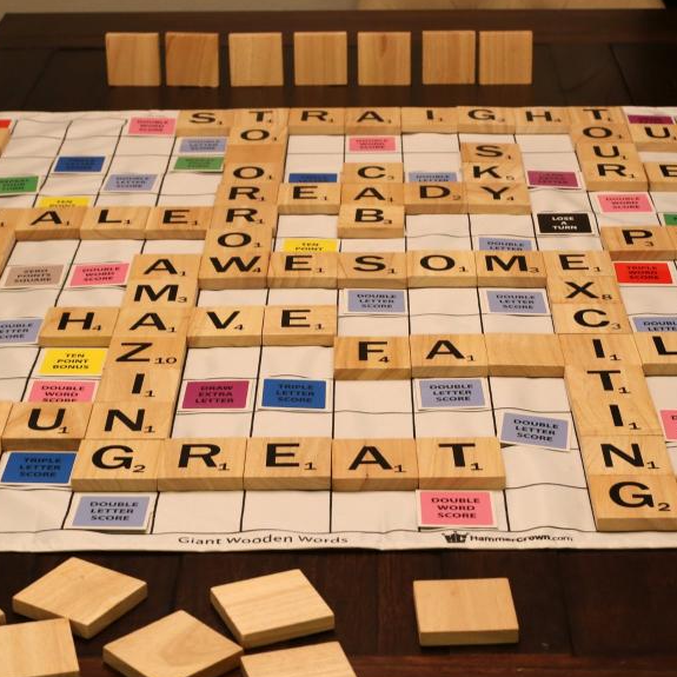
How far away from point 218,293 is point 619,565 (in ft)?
2.38

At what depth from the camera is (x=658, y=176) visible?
1.97m

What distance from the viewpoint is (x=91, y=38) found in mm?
2564

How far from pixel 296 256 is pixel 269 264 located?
0.14 feet

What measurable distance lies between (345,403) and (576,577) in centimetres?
38

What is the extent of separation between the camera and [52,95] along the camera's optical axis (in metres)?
2.34

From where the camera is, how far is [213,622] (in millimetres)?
1188

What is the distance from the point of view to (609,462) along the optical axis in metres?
1.36

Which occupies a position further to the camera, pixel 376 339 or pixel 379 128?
pixel 379 128

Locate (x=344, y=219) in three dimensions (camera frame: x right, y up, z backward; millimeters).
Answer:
(9, 182, -1862)

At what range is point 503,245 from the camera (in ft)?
5.94

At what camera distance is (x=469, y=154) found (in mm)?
2054

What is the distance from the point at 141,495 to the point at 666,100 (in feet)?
4.52

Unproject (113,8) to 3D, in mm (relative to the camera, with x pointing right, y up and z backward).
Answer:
(-711, 1043, -3881)

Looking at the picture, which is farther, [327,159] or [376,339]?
[327,159]

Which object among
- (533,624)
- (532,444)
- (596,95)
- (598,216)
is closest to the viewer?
(533,624)

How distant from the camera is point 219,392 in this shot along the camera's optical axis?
1.51 meters

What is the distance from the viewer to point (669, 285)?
1712 millimetres

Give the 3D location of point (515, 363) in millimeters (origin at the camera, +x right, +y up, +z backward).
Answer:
(221, -31, -1520)

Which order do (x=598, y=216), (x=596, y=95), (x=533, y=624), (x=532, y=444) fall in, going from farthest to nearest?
(x=596, y=95) > (x=598, y=216) > (x=532, y=444) > (x=533, y=624)

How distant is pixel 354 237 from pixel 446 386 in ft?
1.37

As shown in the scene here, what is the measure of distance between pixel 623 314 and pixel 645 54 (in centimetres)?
101
